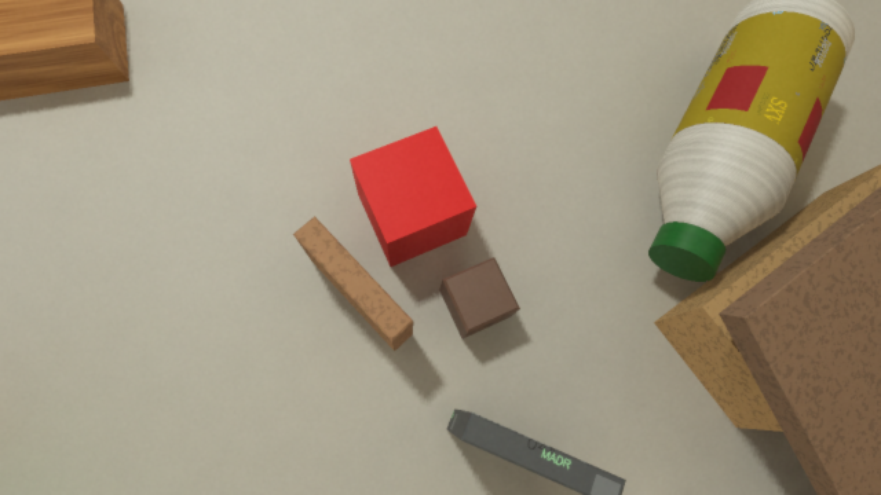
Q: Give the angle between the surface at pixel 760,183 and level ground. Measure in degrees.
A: 33°
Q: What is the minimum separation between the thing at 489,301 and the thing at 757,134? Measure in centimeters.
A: 7 centimeters
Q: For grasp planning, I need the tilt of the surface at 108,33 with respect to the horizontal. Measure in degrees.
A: 90°
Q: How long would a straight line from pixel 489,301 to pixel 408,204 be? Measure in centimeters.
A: 6 centimeters
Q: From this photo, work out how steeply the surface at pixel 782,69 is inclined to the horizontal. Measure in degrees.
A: 11°
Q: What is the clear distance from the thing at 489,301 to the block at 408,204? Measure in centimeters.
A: 2 centimeters
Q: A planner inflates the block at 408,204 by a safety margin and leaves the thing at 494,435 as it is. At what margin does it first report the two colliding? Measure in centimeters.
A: 7 centimeters
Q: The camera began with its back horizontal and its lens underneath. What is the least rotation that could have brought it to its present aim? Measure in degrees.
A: 16°
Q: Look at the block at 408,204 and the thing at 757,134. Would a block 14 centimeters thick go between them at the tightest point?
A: no
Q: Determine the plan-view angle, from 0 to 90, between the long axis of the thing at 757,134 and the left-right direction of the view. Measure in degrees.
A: 59°
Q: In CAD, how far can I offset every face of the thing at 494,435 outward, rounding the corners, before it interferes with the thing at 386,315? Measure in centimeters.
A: 4 centimeters
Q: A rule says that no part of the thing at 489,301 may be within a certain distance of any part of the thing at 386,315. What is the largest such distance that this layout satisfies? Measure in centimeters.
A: 2 centimeters
